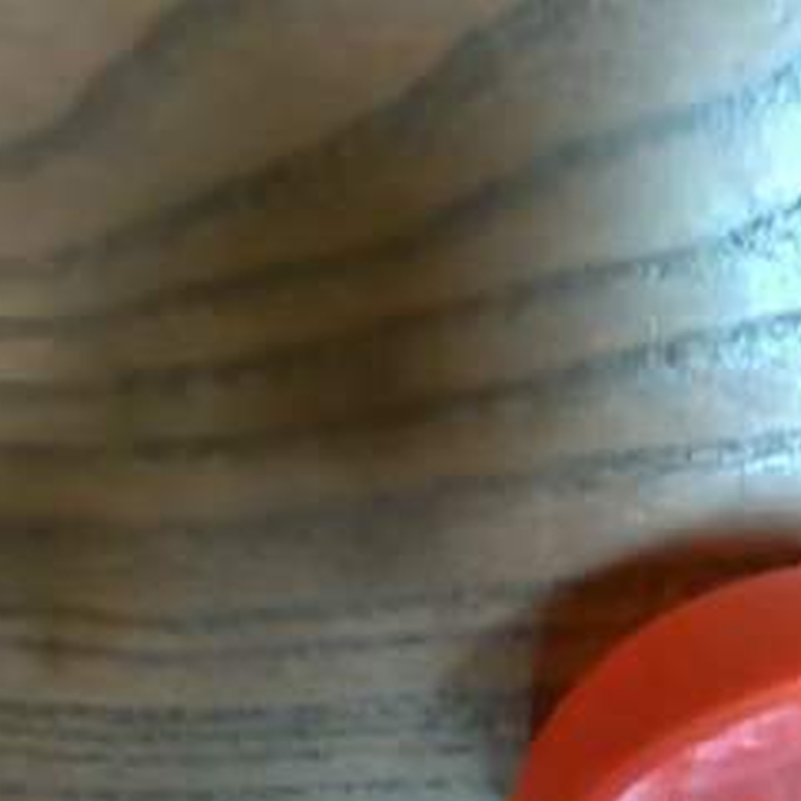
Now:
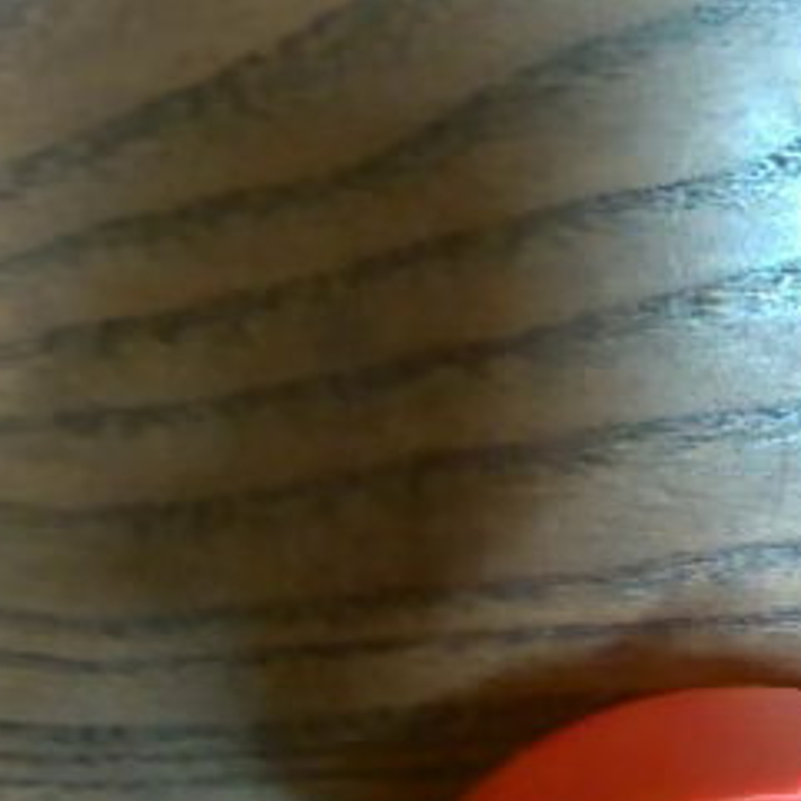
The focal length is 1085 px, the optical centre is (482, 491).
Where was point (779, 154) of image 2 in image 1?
[736, 234]
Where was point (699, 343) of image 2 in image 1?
[671, 388]
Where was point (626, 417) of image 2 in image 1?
[611, 448]
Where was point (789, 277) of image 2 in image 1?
[745, 335]
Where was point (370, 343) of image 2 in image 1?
[396, 387]
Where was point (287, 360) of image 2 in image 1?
[327, 400]
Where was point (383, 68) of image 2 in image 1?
[410, 161]
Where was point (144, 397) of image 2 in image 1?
[206, 430]
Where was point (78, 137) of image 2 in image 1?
[155, 215]
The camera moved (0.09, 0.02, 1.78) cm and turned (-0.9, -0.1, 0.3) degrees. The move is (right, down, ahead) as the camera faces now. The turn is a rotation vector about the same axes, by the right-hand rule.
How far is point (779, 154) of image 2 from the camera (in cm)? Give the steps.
In image 1: (736, 234)
Lens distortion: small
Without the rotation = (736, 234) rotated by (0.9, 0.1, -0.3) degrees = (738, 214)
Parallax in y = 214 - 154 = 60 px
Pixels from centre = 214 - 491 = -277 px
Depth = (focal length * move down - pixels from centre * move ahead) / parallax = (1085 * 0.02 - (-277) * 1.78) / 60 = (21.7 - (-493.06)) / 60 = 514.76 / 60 = 8.6 cm
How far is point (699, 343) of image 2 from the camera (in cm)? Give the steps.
In image 1: (671, 388)
Lens distortion: small
Without the rotation = (671, 388) rotated by (0.9, 0.1, -0.3) degrees = (673, 370)
Parallax in y = 370 - 343 = 27 px
Pixels from centre = 370 - 491 = -121 px
Depth = (focal length * move down - pixels from centre * move ahead) / parallax = (1085 * 0.02 - (-121) * 1.78) / 27 = (21.7 - (-215.38)) / 27 = 237.08 / 27 = 8.8 cm
